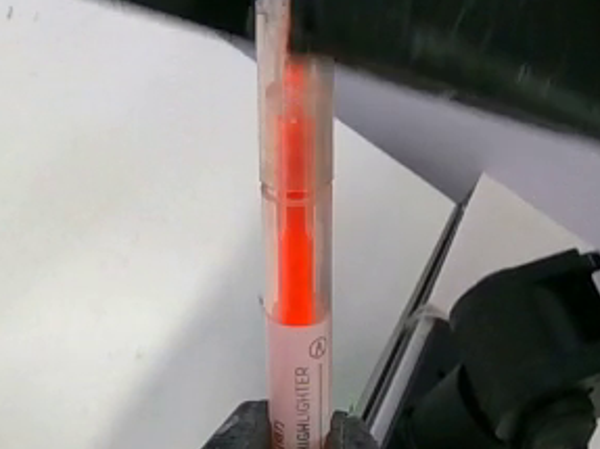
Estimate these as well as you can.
the spot at (314, 134) distance to camera: 11.3 cm
the spot at (189, 126) depth value: 58.4 cm
the spot at (467, 422) ↔ the spot at (40, 109) distance: 32.4 cm
depth at the spot at (153, 308): 46.5 cm
Euclidean the spot at (153, 308)–the spot at (139, 414): 7.1 cm
extra camera distance the spot at (40, 109) compared to the spot at (139, 414): 11.7 cm
how much farther the spot at (368, 381) is than the spot at (467, 422): 8.0 cm
